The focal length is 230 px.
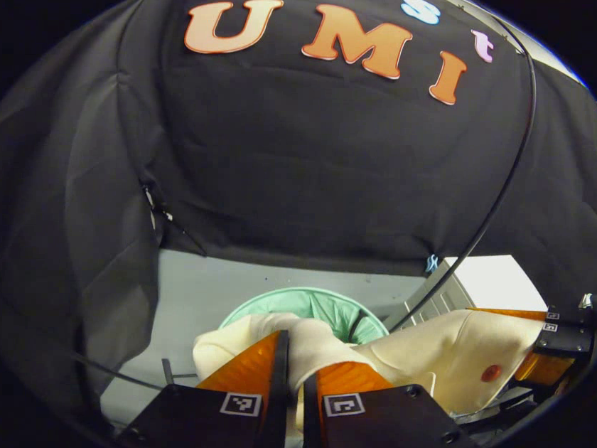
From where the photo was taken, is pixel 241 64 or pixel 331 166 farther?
pixel 331 166

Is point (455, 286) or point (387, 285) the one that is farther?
point (387, 285)

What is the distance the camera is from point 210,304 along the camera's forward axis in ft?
2.724

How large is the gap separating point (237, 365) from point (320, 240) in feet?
3.191

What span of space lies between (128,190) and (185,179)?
9.19 inches

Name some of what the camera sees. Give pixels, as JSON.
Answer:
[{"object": "green hamper", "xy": [305, 303]}, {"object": "cream garment", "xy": [447, 351]}]

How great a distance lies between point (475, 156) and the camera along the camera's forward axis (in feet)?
2.241

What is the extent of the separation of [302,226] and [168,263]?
2.168ft

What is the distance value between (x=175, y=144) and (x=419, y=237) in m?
1.164

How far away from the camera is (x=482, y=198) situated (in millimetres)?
765

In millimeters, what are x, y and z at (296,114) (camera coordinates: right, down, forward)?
(-5, -398, 650)

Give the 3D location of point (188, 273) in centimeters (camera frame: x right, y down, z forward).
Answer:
(-49.6, 24.9, 92.0)

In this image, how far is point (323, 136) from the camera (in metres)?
0.712

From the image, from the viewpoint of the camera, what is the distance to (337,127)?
692 mm

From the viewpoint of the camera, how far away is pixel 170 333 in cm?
68.2

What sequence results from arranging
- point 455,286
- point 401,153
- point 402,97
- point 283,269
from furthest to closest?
point 283,269 → point 401,153 → point 402,97 → point 455,286

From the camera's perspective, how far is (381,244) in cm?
108.3

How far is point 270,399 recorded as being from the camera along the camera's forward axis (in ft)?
0.215
